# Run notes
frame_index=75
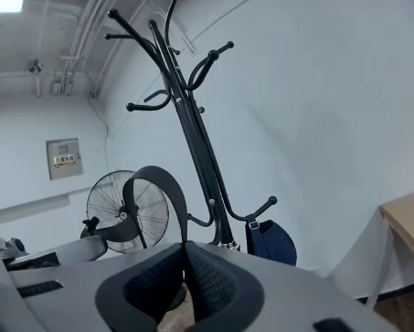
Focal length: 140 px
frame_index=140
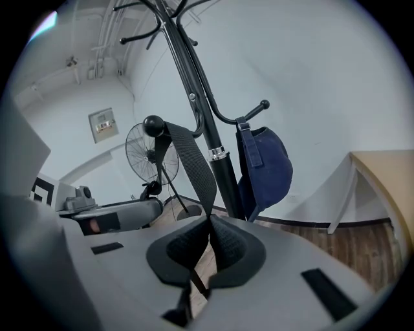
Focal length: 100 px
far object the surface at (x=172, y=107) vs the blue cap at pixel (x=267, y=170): surface at (x=172, y=107)
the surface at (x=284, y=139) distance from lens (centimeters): 56
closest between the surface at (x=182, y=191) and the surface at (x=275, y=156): surface at (x=275, y=156)
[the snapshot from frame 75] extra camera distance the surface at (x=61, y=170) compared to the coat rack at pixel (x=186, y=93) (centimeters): 101
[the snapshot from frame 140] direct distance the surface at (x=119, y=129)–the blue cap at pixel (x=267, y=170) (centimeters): 240
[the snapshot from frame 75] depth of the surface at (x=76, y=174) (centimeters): 149
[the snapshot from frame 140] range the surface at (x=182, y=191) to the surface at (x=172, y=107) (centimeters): 151
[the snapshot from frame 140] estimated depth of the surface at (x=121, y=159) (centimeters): 155
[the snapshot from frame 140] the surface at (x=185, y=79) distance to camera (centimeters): 16
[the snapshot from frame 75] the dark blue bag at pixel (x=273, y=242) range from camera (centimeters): 28
